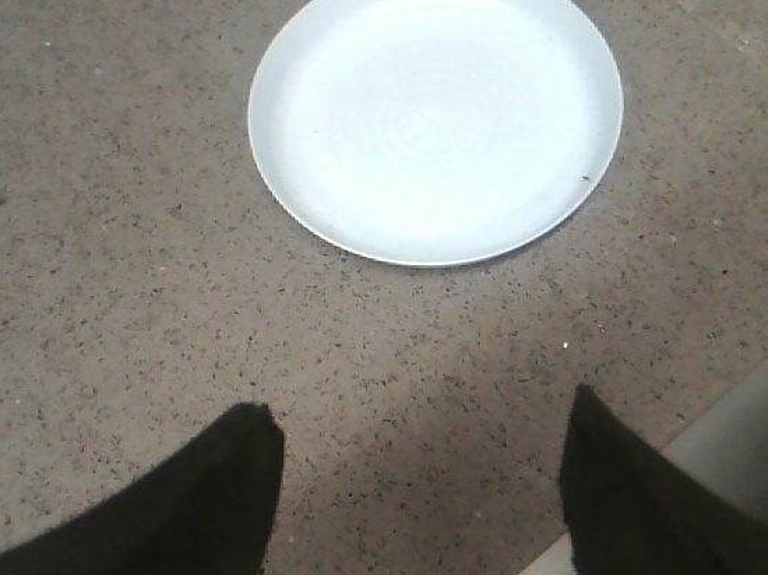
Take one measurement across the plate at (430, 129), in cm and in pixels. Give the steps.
Real size ~ 18.0 cm
Opposite edges: (249, 129), (619, 129)
Size in the image = 619 - 249 = 370 px
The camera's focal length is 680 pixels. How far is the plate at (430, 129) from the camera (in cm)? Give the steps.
Distance from the camera = focal length * real size / size in the image = 680 * 18.0 / 370 = 33.1 cm
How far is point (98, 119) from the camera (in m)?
0.372
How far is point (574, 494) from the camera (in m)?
0.114
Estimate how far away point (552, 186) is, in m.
0.330
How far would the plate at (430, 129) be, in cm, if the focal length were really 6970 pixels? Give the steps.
Distance from the camera = focal length * real size / size in the image = 6970 * 18.0 / 370 = 339.1 cm
